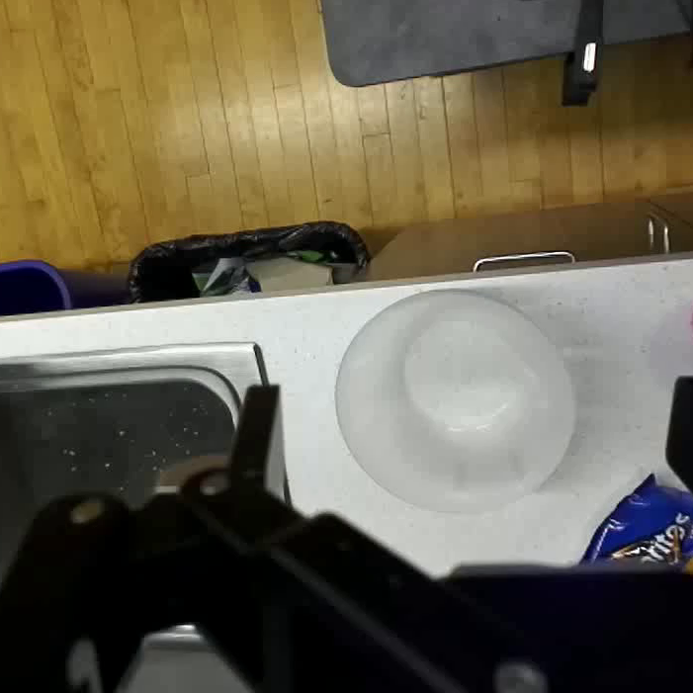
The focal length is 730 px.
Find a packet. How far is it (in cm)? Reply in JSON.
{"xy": [650, 529], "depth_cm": 66.5}
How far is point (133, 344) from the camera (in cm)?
78.6
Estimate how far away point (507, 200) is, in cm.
165.8
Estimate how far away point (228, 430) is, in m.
0.802
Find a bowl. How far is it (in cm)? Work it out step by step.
Pixel: (393, 446)
Endpoints: (336, 402), (575, 402)
Apparent size = 575 − 336 = 239 px
Actual size ≈ 21.4 cm
Depth = focal length × actual size ÷ apparent size = 730 × 21.4 ÷ 239 = 65.4 cm
